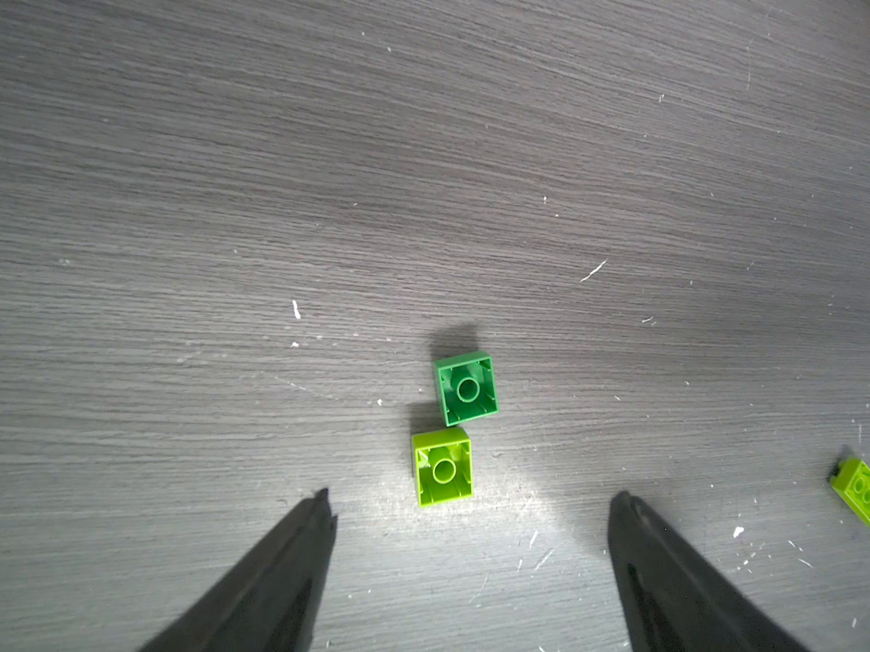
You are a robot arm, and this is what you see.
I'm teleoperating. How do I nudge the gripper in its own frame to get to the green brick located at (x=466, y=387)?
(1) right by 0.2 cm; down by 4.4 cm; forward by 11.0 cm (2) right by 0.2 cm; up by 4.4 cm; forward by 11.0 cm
1
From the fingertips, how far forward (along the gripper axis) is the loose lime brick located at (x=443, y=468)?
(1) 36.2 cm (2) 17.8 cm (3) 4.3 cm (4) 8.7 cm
4
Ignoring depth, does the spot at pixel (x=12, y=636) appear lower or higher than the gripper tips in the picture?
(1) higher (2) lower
2
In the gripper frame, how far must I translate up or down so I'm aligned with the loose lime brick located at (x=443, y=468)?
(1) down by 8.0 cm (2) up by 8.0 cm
1
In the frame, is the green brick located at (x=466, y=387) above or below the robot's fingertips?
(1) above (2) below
1
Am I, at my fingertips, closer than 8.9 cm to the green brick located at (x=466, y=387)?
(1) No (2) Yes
1
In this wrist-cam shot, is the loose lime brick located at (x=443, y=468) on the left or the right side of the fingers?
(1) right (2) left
2
